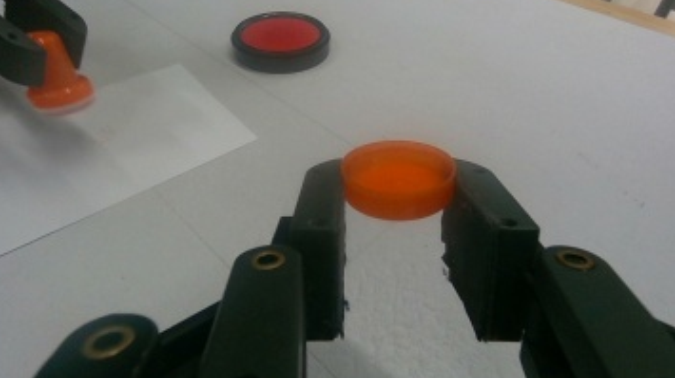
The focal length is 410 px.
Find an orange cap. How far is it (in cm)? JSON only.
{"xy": [63, 95], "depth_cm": 18.3}
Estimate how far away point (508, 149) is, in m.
0.230
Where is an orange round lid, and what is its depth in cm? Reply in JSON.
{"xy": [400, 173], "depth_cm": 10.8}
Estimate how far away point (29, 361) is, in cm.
13.9
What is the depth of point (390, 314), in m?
0.157
